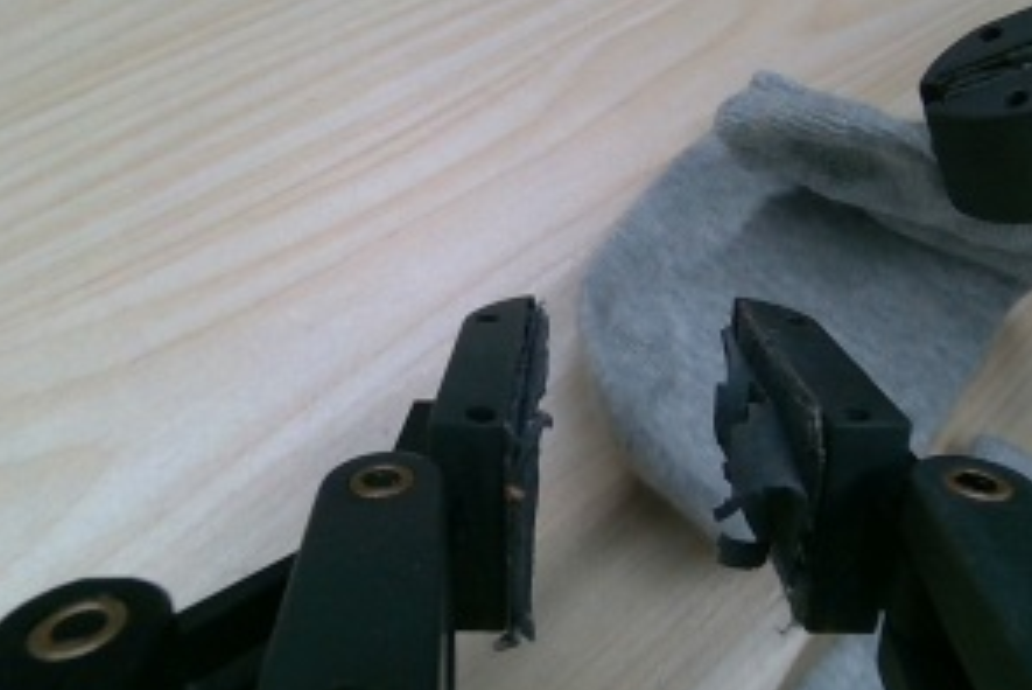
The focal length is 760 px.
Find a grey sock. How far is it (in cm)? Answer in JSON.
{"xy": [799, 215], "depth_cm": 17.0}
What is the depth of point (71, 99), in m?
0.17
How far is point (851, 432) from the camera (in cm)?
7.1
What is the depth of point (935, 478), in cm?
6.8
